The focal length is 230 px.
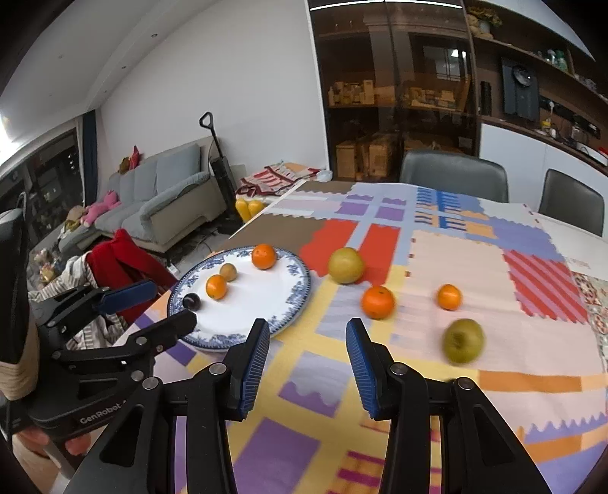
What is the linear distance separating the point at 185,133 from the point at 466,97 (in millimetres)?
2443

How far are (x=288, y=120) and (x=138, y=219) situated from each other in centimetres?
152.7

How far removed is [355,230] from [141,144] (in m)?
3.397

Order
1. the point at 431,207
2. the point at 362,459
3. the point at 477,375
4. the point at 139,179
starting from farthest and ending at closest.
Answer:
the point at 139,179, the point at 431,207, the point at 477,375, the point at 362,459

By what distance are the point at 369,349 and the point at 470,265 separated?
0.333 meters

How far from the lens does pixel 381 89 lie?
0.976 metres

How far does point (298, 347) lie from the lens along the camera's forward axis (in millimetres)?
251

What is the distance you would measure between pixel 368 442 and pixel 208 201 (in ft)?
7.139

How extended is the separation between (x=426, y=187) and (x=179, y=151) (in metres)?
2.265

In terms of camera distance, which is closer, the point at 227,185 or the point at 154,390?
the point at 154,390

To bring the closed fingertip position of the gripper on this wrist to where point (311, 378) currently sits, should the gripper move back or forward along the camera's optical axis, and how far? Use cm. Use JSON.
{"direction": "forward", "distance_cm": 9.0}

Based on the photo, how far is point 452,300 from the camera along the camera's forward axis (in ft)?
0.807

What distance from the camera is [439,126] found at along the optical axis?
0.973m

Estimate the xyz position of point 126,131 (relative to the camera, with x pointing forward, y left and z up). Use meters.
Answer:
(2.287, 2.702, 1.952)

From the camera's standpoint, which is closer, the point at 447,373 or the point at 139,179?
the point at 447,373

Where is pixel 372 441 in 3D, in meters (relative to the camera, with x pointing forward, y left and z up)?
(0.156, -0.057, -0.158)

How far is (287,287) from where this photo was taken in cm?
32.6

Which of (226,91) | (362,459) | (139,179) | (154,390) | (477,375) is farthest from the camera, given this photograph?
(139,179)

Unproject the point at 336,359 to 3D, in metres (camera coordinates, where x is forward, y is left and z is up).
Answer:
(0.233, -0.030, -0.103)

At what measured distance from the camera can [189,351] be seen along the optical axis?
0.840 ft

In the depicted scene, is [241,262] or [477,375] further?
[241,262]

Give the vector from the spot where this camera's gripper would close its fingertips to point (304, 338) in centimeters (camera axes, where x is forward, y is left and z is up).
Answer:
(13.1, 0.5, -5.1)

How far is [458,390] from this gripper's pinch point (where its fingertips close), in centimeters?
8.6

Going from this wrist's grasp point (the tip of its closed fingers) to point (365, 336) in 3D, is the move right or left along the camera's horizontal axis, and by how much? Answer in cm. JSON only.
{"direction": "right", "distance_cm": 2.5}

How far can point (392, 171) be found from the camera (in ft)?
4.096

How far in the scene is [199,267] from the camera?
0.378 meters

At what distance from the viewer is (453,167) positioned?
1.868ft
